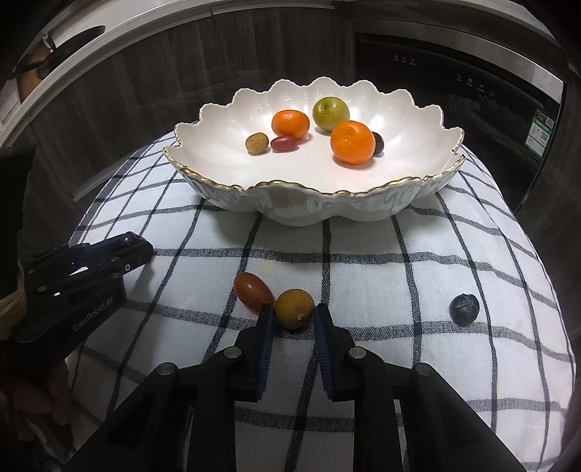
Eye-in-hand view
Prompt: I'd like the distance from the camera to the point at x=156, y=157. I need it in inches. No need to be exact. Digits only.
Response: 11

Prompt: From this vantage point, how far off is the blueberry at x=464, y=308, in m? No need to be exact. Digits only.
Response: 0.11

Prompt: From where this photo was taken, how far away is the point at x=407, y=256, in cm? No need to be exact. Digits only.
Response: 15

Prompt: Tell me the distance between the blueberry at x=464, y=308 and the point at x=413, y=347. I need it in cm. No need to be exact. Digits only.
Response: 4

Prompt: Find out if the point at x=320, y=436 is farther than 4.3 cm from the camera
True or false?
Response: True.

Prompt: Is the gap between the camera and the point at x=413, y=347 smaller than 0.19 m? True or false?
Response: True.

